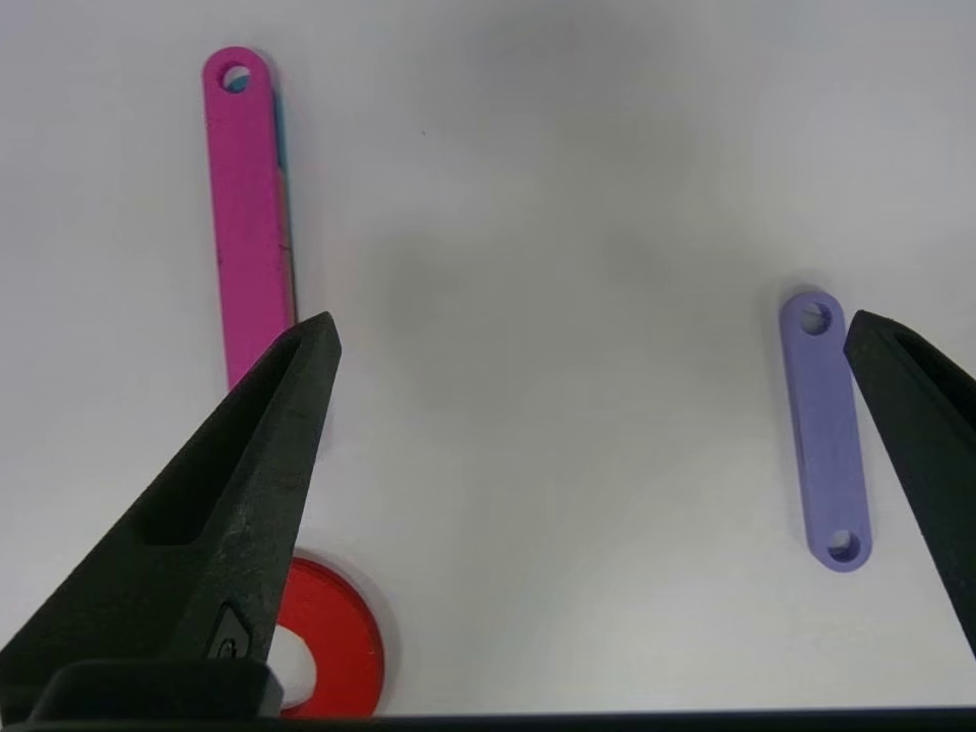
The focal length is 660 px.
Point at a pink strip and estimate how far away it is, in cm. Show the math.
Pixel: (250, 211)
Edges: (213, 218), (286, 212)
Apparent size = sqrt((286 - 213)^2 + (218 - 212)^2) = 73 px
True size ≈ 2.1 cm
Depth = focal length * true size / apparent size = 660 * 2.1 / 73 = 19.0 cm
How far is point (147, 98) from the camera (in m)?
0.212
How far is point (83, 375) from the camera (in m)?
0.215
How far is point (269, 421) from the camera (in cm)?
9.1
